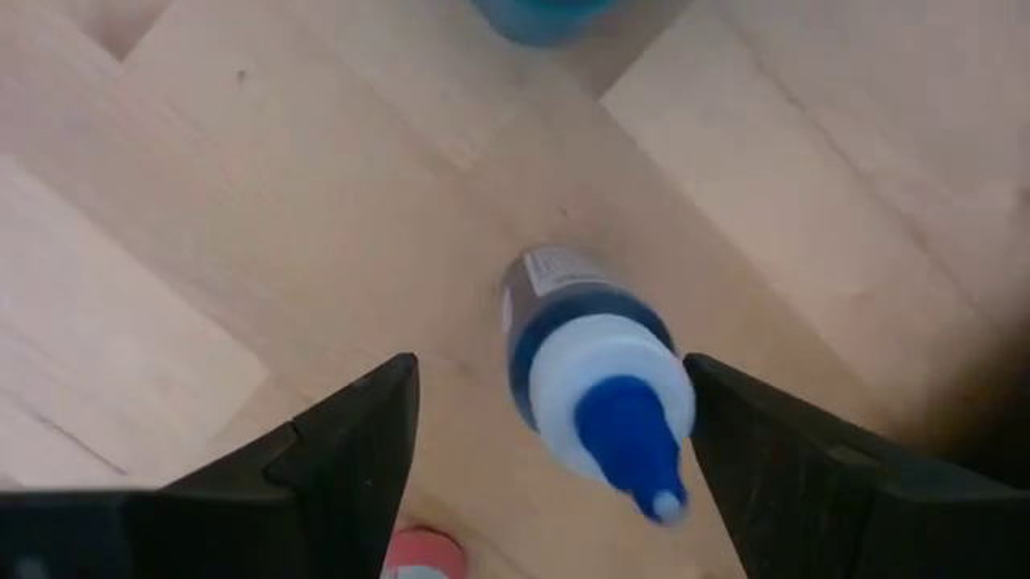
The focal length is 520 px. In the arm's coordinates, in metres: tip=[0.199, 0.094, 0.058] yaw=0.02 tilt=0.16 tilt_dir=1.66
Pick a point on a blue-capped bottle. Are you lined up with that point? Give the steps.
Blue-capped bottle: at (591, 373)
Going straight down, the gripper lands at: (564, 378)
Error right in the image ≈ 0.002 m
Error up in the image ≈ 0.010 m
Image right, in the arm's axes = (cos(yaw), sin(yaw)) = (cos(0.02), sin(0.02)) = (1.000, 0.020)
Image up, in the arm's axes = (-sin(yaw), cos(yaw)) = (-0.020, 1.000)
Move = error right · image right + error up · image up = 0.002 · (1.000, 0.020) + 0.010 · (-0.020, 1.000) = (0.002, 0.010) m
Goal = tip + move = (0.199, 0.094) + (0.002, 0.010) = (0.201, 0.104) m
Length of the move = √(0.002² + 0.010²) = 0.010 m
Lined up (within 0.02 m)? 0.010 < 0.02, so yes
